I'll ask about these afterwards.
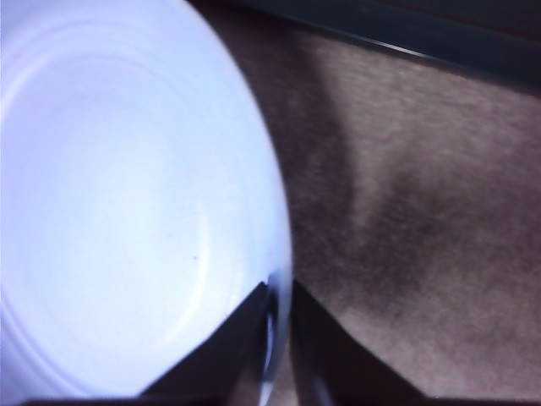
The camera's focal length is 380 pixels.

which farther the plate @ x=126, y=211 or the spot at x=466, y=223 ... plate @ x=126, y=211
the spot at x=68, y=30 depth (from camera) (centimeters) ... 14.2
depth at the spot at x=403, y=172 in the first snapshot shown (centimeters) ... 10.9
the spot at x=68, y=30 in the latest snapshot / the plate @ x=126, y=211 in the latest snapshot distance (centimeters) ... 7.0
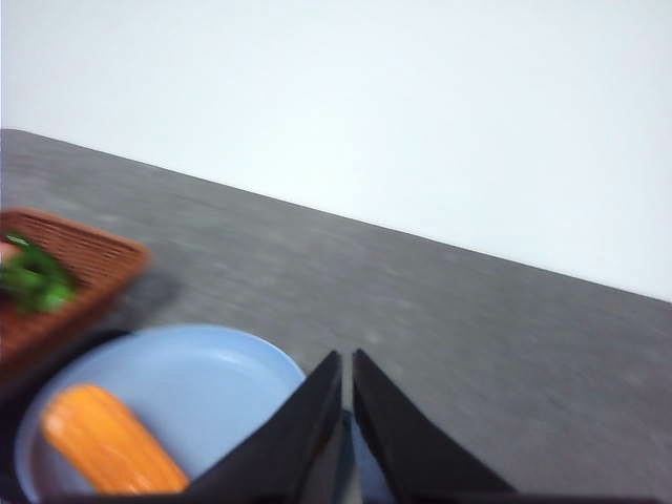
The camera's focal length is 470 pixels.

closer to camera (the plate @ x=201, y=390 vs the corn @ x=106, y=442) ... corn
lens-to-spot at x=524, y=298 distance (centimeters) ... 62.6
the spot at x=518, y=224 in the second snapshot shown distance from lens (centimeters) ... 68.4
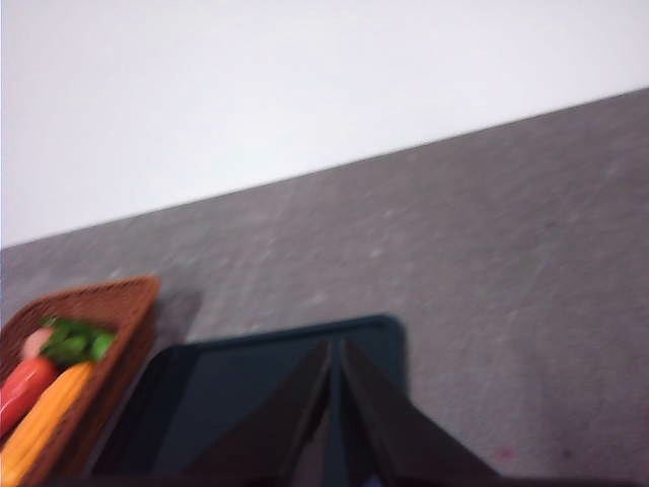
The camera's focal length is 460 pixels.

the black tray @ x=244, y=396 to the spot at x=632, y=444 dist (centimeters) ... 29.4
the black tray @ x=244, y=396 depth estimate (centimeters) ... 41.1
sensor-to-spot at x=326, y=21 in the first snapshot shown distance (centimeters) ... 11.1
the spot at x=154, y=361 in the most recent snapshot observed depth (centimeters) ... 48.8
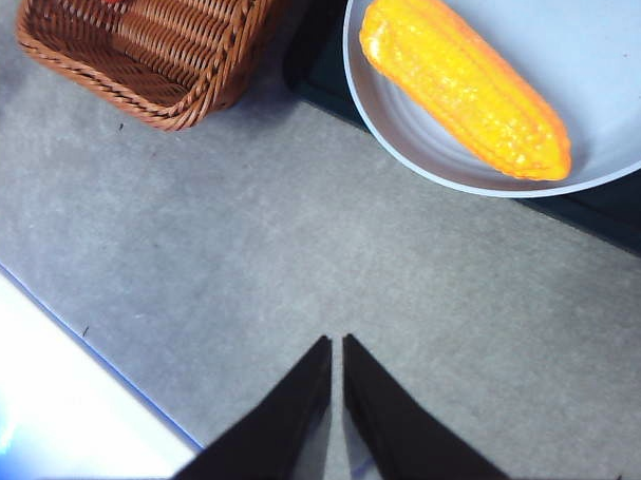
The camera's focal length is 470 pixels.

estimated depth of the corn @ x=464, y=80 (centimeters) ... 22.7
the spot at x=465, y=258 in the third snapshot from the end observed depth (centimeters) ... 70.6
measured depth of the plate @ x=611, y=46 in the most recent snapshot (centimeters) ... 24.3
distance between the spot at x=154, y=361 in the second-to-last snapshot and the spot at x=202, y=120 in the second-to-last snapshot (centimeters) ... 42.2
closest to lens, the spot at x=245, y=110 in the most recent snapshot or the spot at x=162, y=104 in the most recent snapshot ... spot at x=162, y=104 in the most recent snapshot
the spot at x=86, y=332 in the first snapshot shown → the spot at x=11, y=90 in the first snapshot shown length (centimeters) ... 10.4
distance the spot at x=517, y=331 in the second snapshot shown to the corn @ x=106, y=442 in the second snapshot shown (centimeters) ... 44.0
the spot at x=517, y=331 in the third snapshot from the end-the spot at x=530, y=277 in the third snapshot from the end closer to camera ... spot at x=517, y=331 in the third snapshot from the end
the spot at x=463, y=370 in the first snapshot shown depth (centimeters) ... 10.8
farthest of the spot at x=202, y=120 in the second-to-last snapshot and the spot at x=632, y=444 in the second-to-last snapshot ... spot at x=202, y=120 in the second-to-last snapshot
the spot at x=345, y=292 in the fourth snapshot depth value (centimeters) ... 28.6
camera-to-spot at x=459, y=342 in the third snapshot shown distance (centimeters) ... 38.7
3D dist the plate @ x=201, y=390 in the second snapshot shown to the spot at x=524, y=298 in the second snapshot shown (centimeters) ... 42.4
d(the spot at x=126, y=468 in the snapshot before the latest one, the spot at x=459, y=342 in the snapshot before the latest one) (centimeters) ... 29.7
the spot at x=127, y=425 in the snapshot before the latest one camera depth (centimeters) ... 42.0
